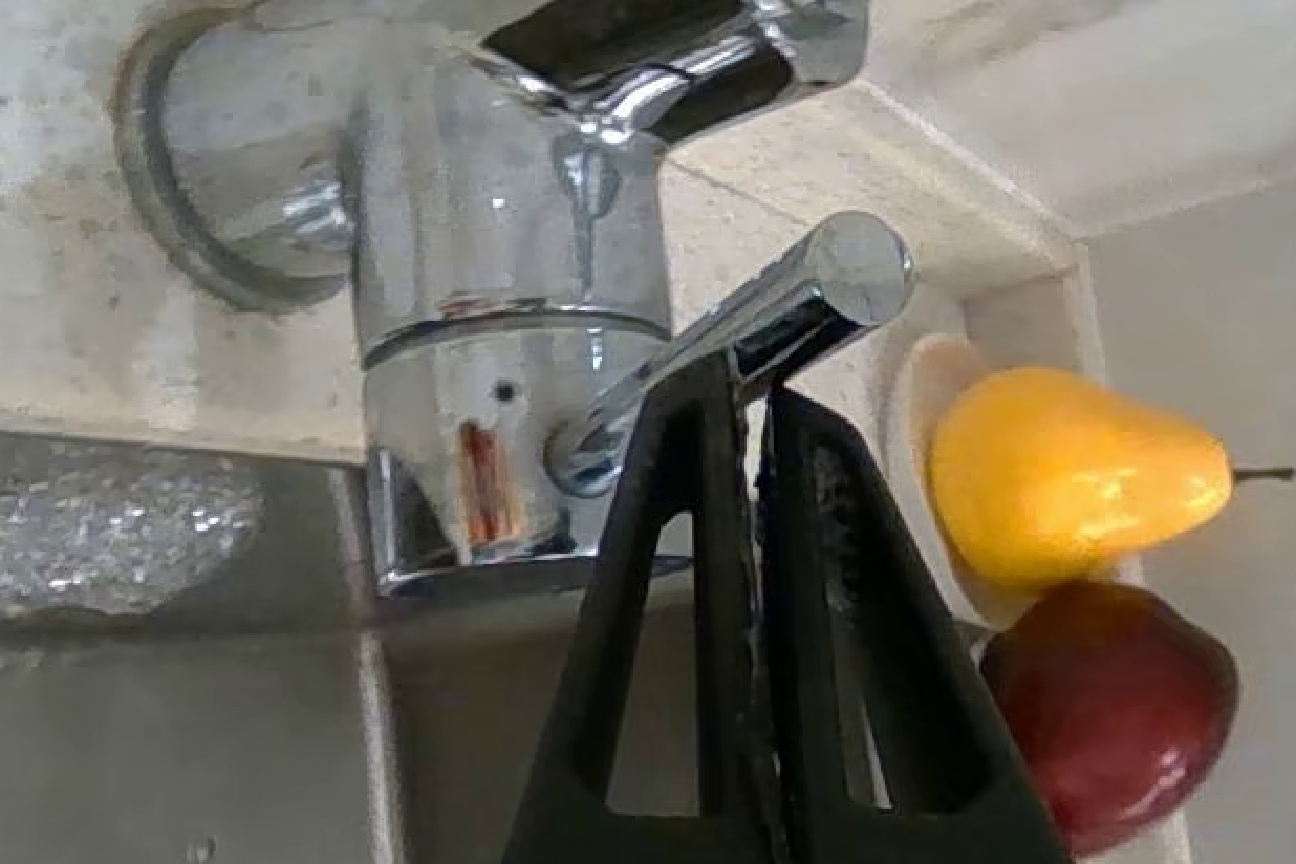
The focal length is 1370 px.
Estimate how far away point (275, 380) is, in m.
0.266
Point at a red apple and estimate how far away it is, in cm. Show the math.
Location: (1110, 672)
Endpoints: (1058, 587), (1180, 805)
Apparent span = sqrt((1180 - 1058)**2 + (805 - 587)**2) = 250 px
True span ~ 8.0 cm
Distance from the camera = focal length * true span / apparent span = 1370 * 8.0 / 250 = 43.8 cm
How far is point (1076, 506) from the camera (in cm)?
46.4
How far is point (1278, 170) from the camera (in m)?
0.478
